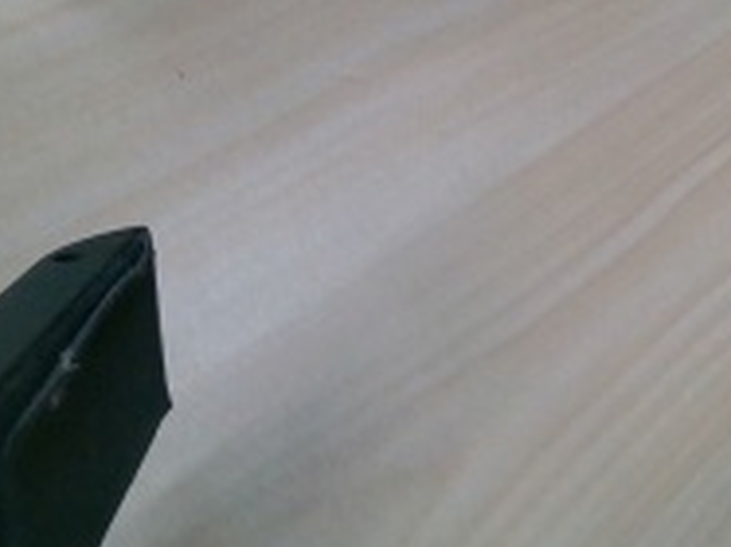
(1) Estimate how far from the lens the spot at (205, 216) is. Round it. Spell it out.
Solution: Sixteen centimetres
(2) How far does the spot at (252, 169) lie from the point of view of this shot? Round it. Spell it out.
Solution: Seventeen centimetres
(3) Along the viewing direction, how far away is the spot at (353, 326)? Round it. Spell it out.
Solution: Sixteen centimetres
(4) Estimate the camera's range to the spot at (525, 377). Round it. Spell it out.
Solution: Sixteen centimetres
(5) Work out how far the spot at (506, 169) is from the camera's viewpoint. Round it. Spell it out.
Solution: Eighteen centimetres
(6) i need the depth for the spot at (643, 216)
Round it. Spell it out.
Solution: Eighteen centimetres
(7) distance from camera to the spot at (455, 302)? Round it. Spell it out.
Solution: Seventeen centimetres
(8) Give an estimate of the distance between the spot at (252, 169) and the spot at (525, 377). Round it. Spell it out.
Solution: Seven centimetres
